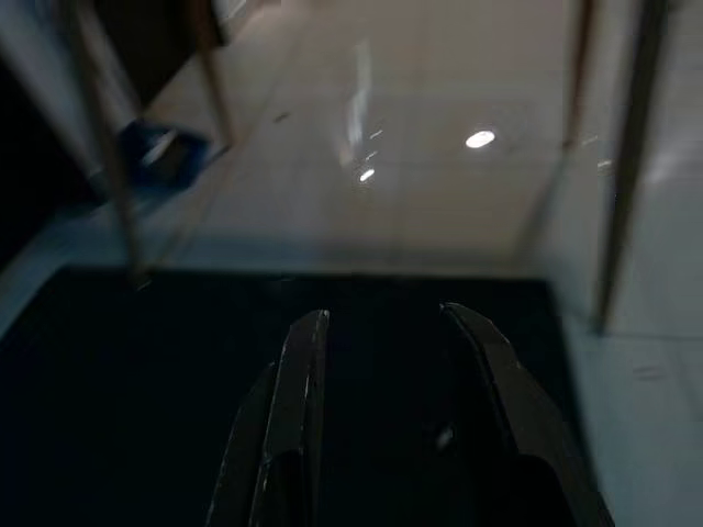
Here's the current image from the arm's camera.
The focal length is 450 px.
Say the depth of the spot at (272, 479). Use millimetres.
66 mm
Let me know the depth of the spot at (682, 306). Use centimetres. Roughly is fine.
91 cm
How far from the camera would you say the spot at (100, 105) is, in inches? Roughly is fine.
33 in
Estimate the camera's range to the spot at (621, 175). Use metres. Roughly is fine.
0.70 m
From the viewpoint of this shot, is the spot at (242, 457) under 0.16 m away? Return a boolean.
True
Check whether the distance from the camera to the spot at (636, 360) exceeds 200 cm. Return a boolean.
False
